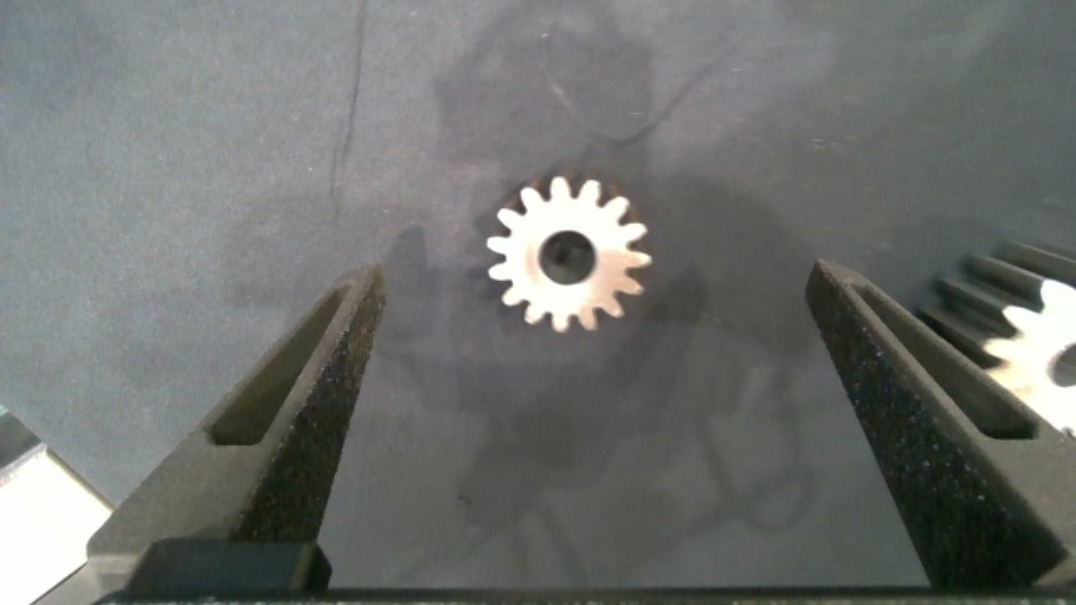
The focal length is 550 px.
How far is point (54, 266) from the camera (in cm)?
17.4
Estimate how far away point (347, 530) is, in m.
0.21
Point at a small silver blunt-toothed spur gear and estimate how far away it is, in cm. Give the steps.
Location: (569, 254)
Edge pixels: (564, 180), (572, 316)
Apparent span = √((572 - 564)² + (316 - 180)²) = 136 px
True span ≈ 3.5 cm
Distance from the camera = focal length × true span / apparent span = 550 × 3.5 / 136 = 14.2 cm
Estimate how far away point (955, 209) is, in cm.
15.3
